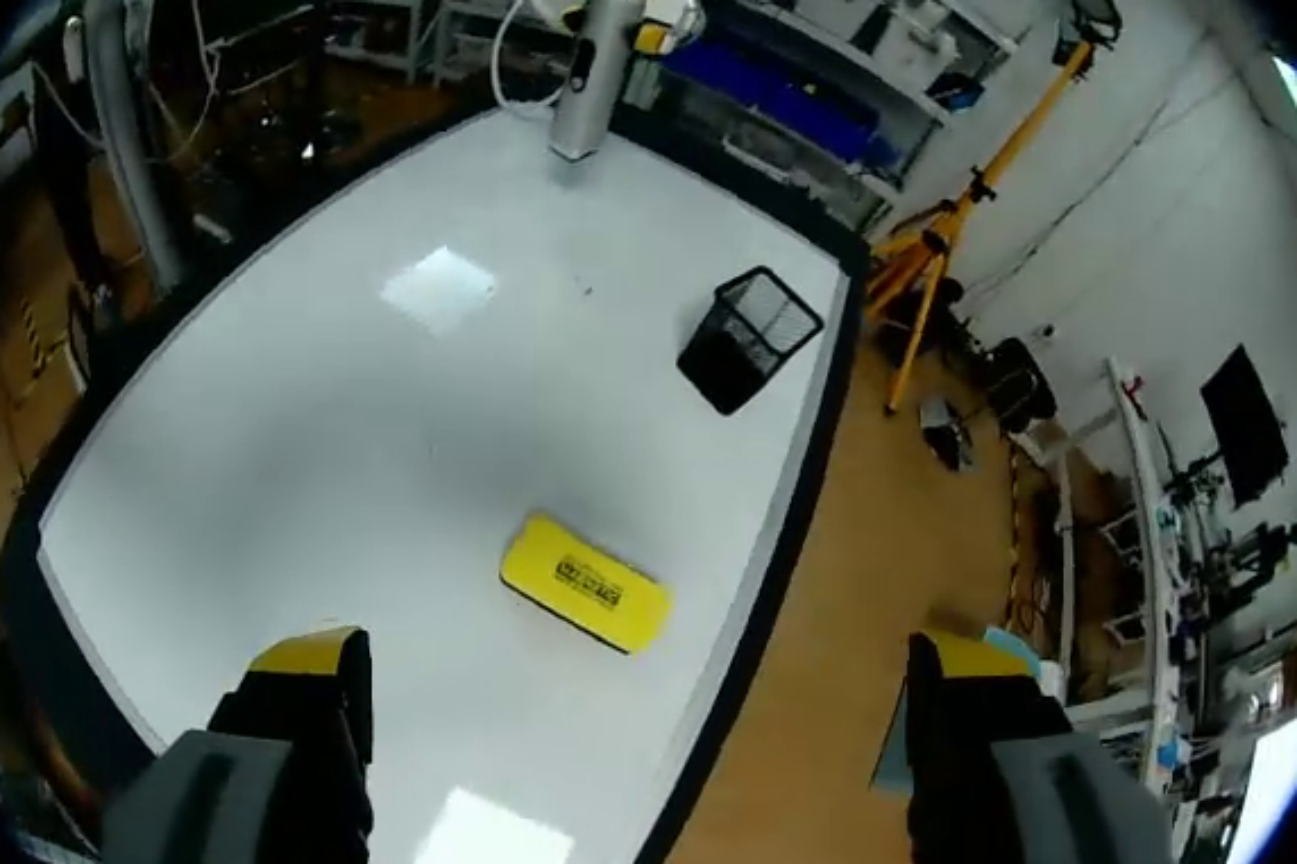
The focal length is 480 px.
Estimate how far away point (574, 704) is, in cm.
28.0
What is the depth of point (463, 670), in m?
0.270
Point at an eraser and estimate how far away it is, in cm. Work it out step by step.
Pixel: (586, 583)
Endpoints: (510, 541), (660, 630)
Span in pixels = √((660 − 510)² + (630 − 541)²) = 174 px
Physical span ≈ 11.4 cm
Distance from the camera = focal length × physical span / span in pixels = 480 × 11.4 / 174 = 31.4 cm
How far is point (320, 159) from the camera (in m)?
1.449
